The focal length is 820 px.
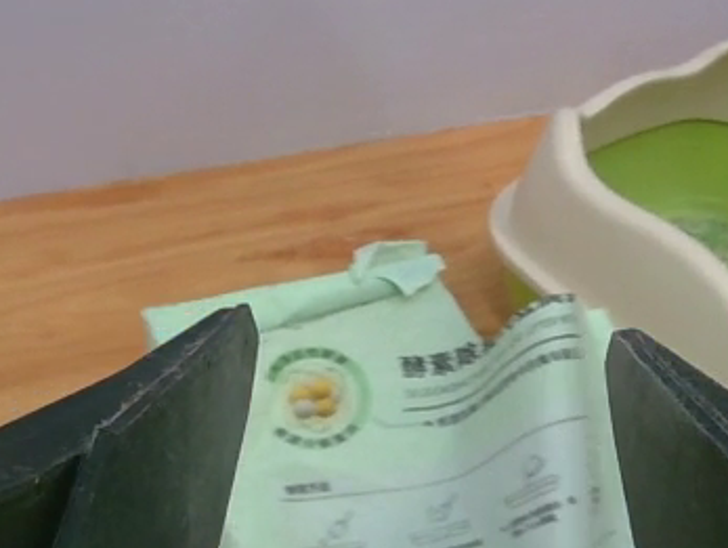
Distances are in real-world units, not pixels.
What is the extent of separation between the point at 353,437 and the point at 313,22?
0.41 metres

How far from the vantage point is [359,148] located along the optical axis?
742 mm

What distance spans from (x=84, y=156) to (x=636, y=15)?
1.688 ft

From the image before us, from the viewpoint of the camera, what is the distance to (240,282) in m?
0.60

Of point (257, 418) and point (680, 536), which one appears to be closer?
point (680, 536)

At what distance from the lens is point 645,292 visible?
0.42 metres

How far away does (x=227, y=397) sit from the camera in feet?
0.45

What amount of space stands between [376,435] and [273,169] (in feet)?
1.30

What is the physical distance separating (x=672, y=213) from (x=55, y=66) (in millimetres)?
494

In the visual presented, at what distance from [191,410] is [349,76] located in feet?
2.03

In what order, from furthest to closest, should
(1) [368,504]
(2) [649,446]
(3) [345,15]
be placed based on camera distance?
(3) [345,15]
(1) [368,504]
(2) [649,446]

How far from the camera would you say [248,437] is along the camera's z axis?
1.167 feet

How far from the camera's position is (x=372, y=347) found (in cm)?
38.6

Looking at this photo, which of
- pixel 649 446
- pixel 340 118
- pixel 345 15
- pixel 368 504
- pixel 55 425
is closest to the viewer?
pixel 55 425

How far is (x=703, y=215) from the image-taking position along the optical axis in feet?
2.13

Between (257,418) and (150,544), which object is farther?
(257,418)

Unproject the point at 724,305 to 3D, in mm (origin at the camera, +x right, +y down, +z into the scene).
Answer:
(176, 16, 388)

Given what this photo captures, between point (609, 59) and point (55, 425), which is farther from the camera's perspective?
point (609, 59)

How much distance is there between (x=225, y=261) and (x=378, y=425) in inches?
11.32

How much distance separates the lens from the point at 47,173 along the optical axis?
68.0cm

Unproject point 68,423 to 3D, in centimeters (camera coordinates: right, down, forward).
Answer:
(-3.3, 1.7, 9.5)

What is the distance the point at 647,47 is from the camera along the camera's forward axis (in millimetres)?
783

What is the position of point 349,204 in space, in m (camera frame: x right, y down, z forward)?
(-0.011, -0.057, 0.676)
